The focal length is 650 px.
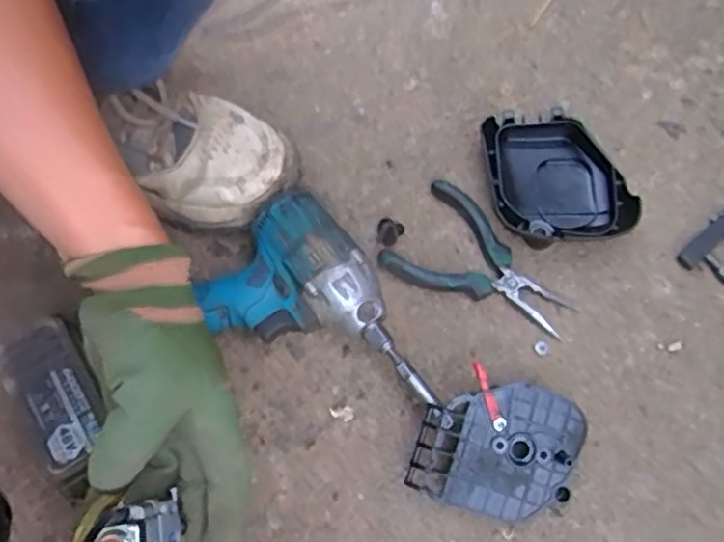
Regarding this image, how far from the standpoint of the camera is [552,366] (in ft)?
1.59

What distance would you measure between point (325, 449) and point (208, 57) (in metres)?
0.39

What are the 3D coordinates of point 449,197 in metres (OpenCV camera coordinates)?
(0.073, -0.061, 0.529)

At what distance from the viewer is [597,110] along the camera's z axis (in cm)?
55.5

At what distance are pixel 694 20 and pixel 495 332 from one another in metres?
0.36

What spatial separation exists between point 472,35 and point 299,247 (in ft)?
0.91

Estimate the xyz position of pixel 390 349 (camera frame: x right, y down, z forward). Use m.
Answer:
(0.021, 0.056, 0.470)

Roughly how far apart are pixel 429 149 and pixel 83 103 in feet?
0.97

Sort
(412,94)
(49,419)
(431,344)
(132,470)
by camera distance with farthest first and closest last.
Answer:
(412,94)
(431,344)
(49,419)
(132,470)

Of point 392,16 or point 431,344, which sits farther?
point 392,16

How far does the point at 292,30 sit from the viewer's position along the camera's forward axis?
2.053ft

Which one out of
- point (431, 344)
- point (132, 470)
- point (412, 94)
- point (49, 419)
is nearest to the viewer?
point (132, 470)

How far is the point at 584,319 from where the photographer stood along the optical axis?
19.49 inches

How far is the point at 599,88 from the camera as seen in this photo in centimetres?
56.3

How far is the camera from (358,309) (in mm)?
467

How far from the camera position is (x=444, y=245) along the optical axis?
0.53 m

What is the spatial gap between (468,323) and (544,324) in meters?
0.06

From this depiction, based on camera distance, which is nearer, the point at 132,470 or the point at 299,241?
the point at 132,470

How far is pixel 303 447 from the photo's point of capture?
486 millimetres

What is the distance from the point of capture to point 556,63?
578 millimetres

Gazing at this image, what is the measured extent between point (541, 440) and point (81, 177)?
1.073ft

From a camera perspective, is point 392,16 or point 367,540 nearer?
point 367,540

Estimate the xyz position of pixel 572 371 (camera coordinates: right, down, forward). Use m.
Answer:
(0.159, 0.076, 0.480)
